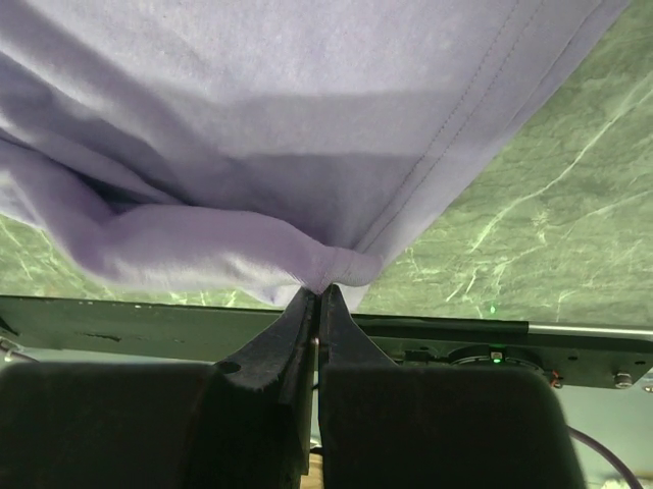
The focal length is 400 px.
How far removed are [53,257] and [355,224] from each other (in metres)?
0.250

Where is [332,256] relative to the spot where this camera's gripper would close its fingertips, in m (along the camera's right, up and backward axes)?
(0.004, 0.013, -0.018)

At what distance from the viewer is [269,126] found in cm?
16.8

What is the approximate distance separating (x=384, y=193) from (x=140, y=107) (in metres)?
0.113

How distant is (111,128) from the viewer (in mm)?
180

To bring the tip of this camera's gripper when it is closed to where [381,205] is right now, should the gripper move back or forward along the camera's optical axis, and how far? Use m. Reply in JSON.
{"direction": "forward", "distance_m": 0.042}

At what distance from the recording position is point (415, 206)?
18.7 cm

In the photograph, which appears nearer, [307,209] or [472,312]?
[307,209]

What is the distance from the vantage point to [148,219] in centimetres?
19.9

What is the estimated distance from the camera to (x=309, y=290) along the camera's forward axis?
133 millimetres

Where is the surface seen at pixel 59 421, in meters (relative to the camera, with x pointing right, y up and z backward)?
(-0.021, -0.014, -0.031)

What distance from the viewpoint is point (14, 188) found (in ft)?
0.631

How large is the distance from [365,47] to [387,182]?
6.1 cm

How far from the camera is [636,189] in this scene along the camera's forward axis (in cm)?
16.6

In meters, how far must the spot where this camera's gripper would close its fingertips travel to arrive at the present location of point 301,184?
0.063

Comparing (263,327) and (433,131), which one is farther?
(263,327)

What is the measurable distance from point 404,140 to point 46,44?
0.144 meters

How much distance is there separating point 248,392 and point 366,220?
162 mm

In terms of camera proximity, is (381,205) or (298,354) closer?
(298,354)

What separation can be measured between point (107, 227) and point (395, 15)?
0.167 m

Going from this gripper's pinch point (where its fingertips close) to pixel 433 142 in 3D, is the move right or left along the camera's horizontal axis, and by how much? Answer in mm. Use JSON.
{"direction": "right", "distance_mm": 45}

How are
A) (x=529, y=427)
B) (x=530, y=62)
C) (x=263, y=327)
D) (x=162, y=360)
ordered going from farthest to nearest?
(x=162, y=360) > (x=263, y=327) > (x=530, y=62) > (x=529, y=427)

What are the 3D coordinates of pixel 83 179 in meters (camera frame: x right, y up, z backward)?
(-0.128, 0.032, -0.202)

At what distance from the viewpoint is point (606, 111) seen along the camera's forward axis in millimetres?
141

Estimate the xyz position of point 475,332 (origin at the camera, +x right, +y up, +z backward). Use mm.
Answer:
(101, -64, -285)

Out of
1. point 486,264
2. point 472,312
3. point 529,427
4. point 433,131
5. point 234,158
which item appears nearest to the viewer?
point 529,427

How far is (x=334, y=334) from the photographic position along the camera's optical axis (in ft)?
0.305
